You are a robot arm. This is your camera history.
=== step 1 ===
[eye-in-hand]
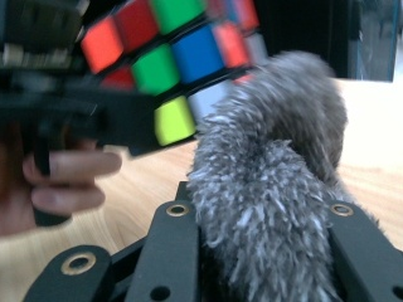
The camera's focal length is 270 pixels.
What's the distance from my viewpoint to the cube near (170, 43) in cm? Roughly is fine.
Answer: 10 centimetres.
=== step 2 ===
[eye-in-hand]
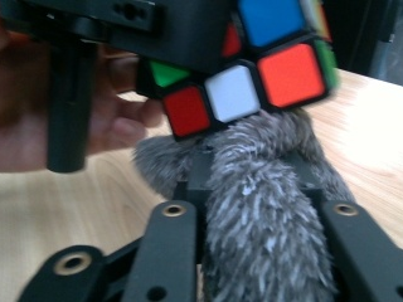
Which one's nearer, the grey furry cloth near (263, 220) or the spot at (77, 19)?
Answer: The grey furry cloth near (263, 220).
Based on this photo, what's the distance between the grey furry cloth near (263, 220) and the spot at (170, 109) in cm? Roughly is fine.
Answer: 5 centimetres.
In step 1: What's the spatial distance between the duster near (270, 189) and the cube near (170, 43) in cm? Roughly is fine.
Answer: 6 centimetres.
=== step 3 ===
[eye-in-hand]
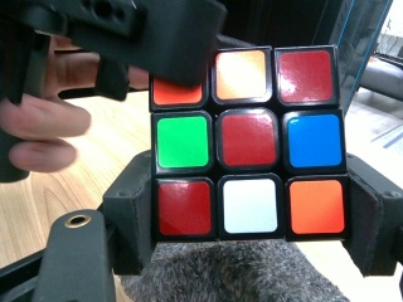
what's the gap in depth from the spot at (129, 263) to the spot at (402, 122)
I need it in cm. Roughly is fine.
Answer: 254 centimetres.
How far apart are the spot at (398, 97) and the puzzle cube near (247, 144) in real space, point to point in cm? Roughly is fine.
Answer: 327 centimetres.
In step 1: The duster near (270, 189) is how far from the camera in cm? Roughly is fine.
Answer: 7 centimetres.
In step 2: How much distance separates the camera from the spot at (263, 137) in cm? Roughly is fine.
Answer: 8 centimetres.
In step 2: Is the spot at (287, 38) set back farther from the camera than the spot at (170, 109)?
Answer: Nope.
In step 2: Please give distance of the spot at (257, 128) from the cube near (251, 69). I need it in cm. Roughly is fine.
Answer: 2 centimetres.
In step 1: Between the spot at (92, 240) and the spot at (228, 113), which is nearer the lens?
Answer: The spot at (228, 113).
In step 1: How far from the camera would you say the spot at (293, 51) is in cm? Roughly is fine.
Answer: 137 centimetres.
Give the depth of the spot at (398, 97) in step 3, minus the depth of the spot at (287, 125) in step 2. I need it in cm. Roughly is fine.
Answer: 254 centimetres.
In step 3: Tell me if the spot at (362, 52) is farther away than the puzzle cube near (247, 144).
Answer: Yep.
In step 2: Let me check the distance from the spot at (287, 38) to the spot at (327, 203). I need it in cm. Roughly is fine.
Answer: 5 centimetres.
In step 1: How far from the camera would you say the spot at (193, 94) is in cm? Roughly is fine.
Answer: 10 centimetres.
